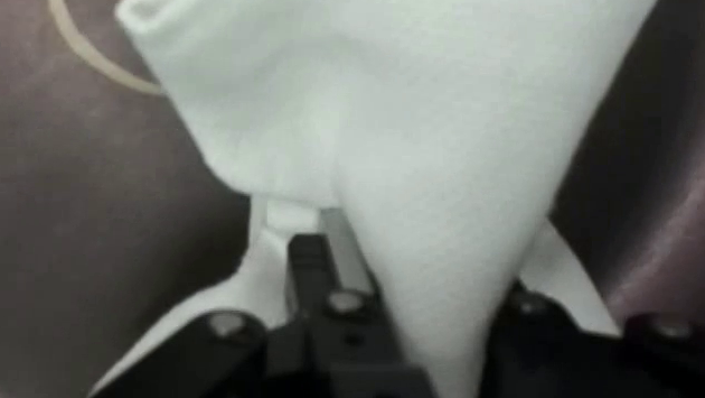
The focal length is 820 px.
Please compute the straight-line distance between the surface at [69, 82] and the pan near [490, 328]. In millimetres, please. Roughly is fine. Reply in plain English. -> This image doesn't seem to have a pan in it.
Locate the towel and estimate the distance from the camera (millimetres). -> [411, 39], 131mm
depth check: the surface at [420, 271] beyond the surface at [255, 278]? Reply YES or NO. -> NO
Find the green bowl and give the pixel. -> I'd need a view that shows the green bowl, and this one doesn't.
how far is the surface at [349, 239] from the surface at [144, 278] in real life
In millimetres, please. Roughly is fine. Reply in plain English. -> I'd say 61mm.
